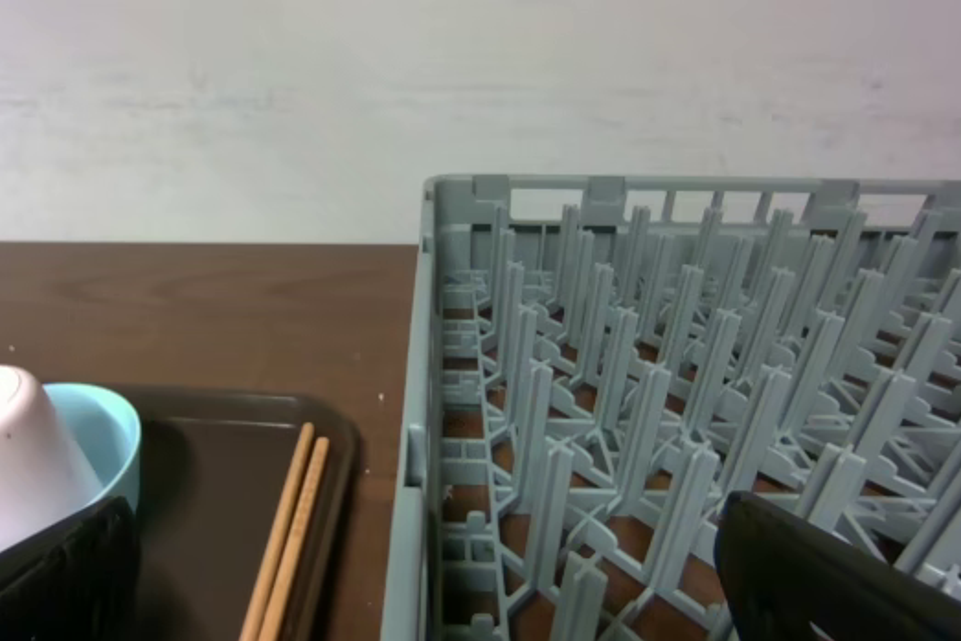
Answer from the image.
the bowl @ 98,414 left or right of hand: left
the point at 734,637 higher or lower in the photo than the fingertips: lower
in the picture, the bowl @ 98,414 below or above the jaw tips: above
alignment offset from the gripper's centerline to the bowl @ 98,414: left 167 millimeters, then down 99 millimeters
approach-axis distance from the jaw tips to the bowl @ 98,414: 192 millimeters
